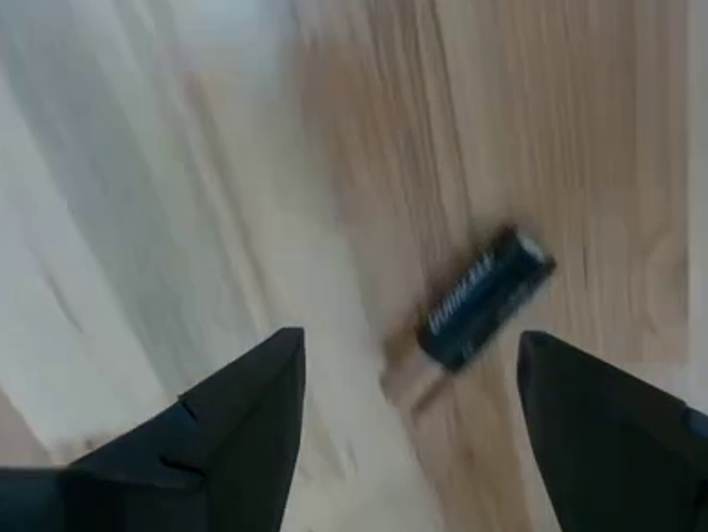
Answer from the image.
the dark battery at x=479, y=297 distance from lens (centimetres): 13.0
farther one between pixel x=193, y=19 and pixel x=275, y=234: pixel x=275, y=234
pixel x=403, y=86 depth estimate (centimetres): 11.4
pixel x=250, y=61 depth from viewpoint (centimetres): 11.3
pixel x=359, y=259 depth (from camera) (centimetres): 13.3
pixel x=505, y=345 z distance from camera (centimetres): 14.3
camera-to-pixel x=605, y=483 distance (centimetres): 7.6
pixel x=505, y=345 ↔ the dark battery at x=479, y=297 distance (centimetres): 2.0
